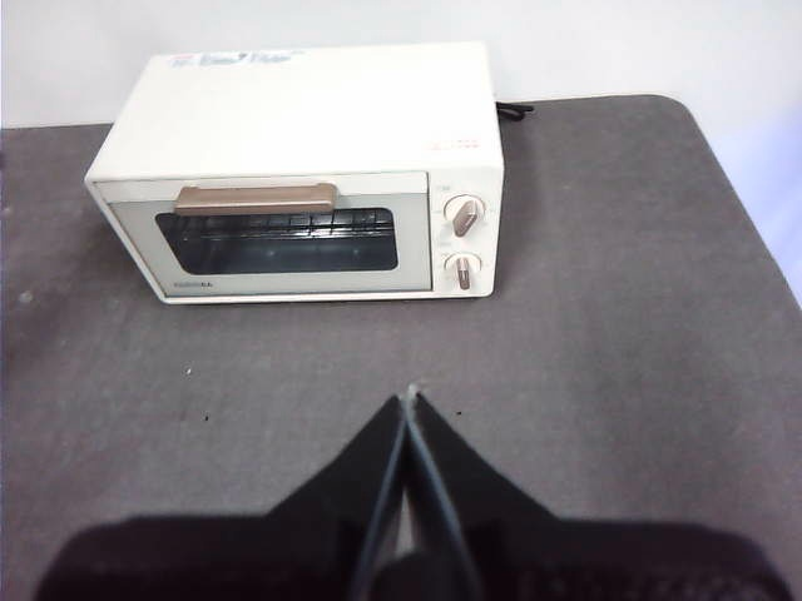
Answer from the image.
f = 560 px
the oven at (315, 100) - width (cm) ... 35.3
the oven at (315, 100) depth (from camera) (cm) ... 53.8
